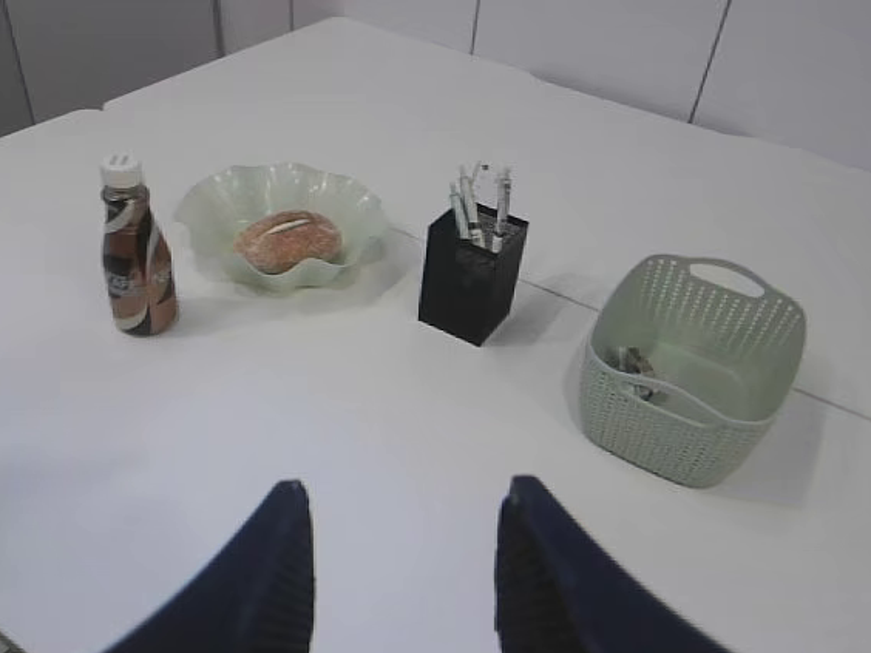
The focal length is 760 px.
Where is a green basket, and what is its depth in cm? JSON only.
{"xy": [723, 348], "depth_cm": 73.0}
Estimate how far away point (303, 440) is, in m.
0.62
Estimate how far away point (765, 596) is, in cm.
54.4
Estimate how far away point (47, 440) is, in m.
0.60
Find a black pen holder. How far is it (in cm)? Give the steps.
Location: (470, 281)
Edge pixels: (425, 267), (515, 285)
Apparent size = sqrt((515 - 425)**2 + (285 - 267)**2) = 92 px
Physical size ~ 8.9 cm
Depth = focal length * physical size / apparent size = 760 * 8.9 / 92 = 73.5 cm
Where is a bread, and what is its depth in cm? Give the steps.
Location: (284, 238)
Edge pixels: (238, 253), (335, 228)
Apparent size = sqrt((335 - 238)**2 + (253 - 228)**2) = 100 px
Physical size ~ 10.2 cm
Depth = focal length * physical size / apparent size = 760 * 10.2 / 100 = 77.5 cm
